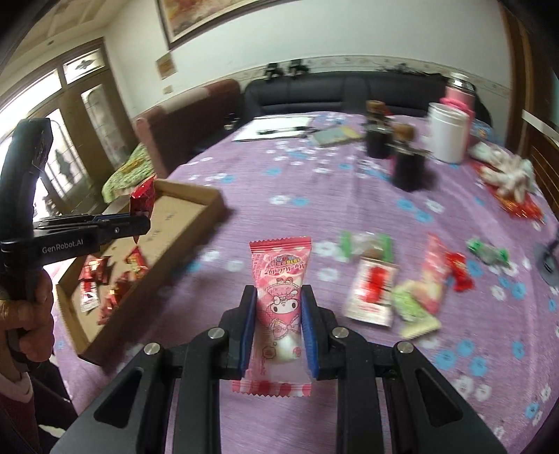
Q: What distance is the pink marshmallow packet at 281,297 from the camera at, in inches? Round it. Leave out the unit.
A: 4
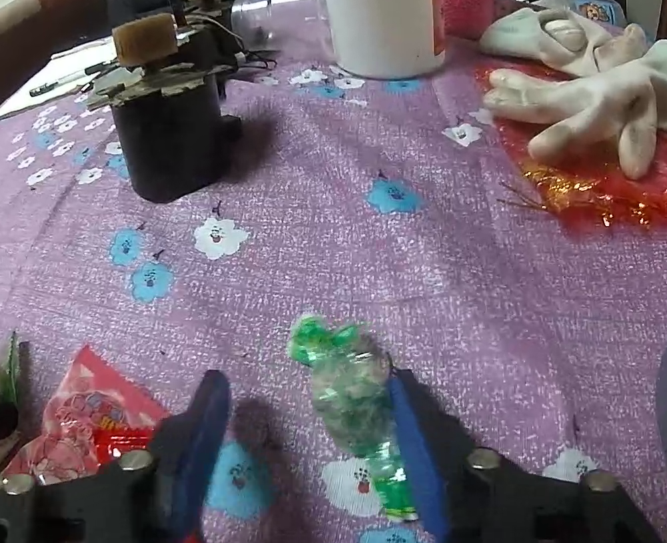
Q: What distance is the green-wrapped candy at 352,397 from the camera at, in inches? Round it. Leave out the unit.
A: 4
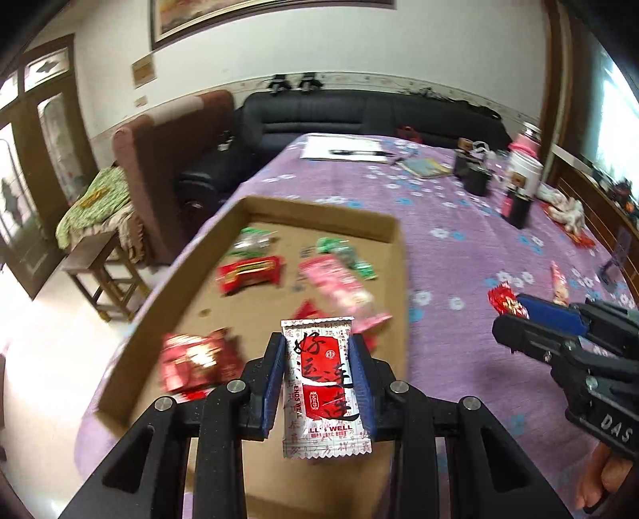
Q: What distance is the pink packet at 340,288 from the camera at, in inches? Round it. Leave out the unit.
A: 8
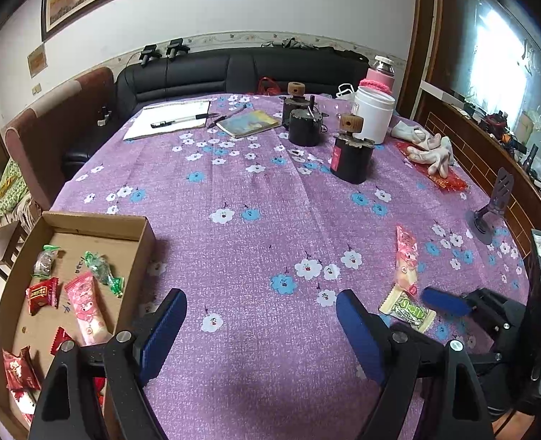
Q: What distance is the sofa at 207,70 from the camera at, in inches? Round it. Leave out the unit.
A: 42
